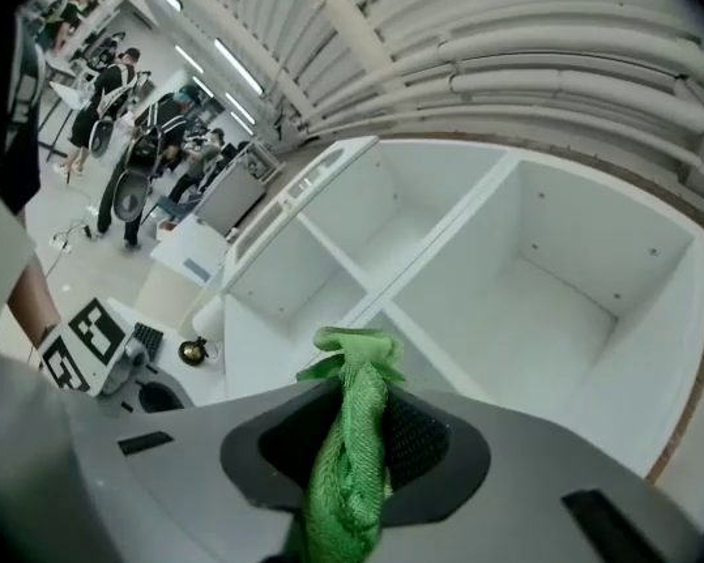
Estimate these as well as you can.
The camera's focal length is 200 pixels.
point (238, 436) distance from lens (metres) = 0.045
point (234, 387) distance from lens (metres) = 0.316
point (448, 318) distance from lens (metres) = 0.326
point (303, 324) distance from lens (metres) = 0.604
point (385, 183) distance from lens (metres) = 0.564
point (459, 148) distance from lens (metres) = 0.302
